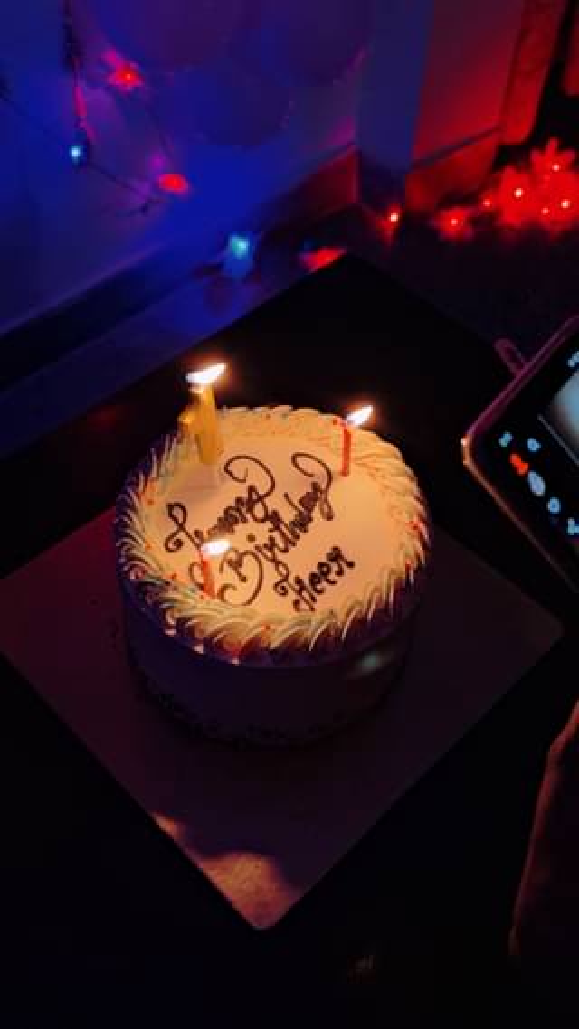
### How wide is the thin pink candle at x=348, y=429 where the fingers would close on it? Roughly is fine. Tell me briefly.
About 5 mm across.

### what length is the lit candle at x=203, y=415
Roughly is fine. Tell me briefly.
Roughly 60 mm.

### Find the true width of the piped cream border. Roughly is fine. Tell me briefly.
Around 193 mm, I'd say.

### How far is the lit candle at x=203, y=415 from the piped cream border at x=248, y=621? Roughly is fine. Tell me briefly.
Looks like 142 mm.

